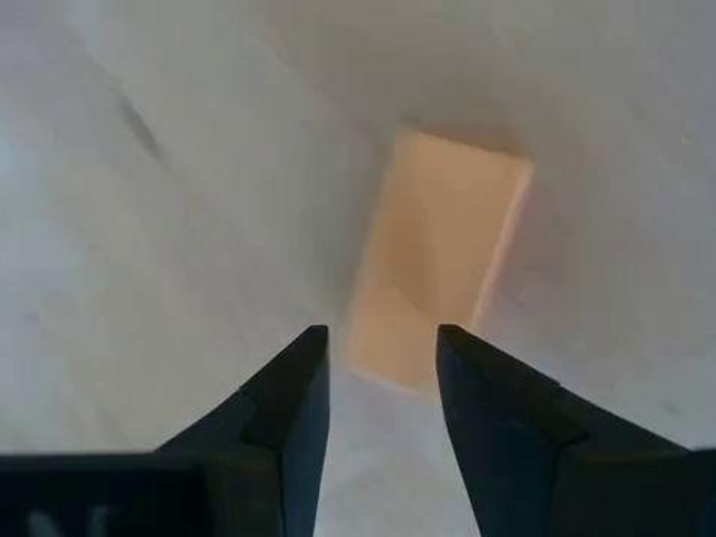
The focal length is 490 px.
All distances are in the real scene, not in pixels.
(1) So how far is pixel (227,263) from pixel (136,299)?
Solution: 1.7 inches
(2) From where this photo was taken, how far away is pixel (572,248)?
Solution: 4.6 inches
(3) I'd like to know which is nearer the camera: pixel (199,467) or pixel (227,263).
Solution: pixel (199,467)
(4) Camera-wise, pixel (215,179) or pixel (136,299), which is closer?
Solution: pixel (215,179)
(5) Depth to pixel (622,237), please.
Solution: 4.5 inches
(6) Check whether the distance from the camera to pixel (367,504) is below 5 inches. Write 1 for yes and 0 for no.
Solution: 0
